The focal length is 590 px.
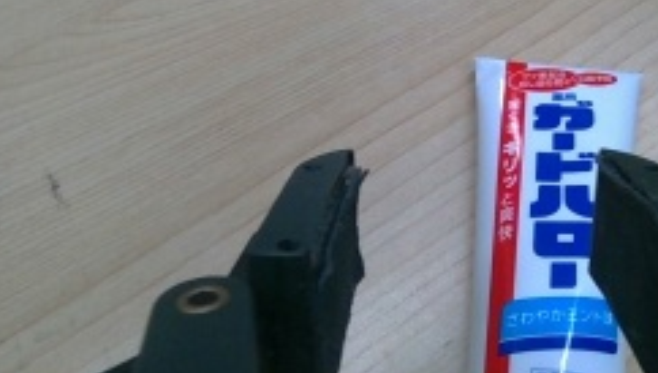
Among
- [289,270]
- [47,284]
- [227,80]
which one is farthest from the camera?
[227,80]

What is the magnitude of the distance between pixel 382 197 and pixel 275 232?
12.6 cm

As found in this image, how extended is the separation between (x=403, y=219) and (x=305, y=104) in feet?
0.19

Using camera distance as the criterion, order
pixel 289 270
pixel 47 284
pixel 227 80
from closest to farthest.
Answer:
pixel 289 270 < pixel 47 284 < pixel 227 80

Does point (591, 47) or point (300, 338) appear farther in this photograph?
point (591, 47)

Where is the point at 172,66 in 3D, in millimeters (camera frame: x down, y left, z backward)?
(-47, 60, -239)

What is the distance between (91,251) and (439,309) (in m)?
0.12

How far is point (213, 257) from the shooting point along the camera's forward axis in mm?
203

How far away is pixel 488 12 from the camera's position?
0.760ft

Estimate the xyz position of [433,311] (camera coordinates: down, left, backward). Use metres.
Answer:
(0.039, -0.033, -0.185)

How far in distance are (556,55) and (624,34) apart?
0.100 feet

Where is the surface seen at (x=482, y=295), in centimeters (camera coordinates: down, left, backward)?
(3.0, -4.3, -16.2)

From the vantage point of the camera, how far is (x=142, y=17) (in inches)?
9.87

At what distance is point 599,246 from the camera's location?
0.10 meters

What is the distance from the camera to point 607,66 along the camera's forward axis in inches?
8.41

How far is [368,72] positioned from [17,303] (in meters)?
0.14

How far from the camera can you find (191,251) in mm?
205

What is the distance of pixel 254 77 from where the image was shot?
0.23 meters

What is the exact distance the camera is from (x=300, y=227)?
0.08 metres

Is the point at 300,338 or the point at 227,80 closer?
the point at 300,338

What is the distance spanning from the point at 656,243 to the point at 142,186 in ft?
0.59

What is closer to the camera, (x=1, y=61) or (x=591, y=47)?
(x=591, y=47)

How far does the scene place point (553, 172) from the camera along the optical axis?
0.17 m
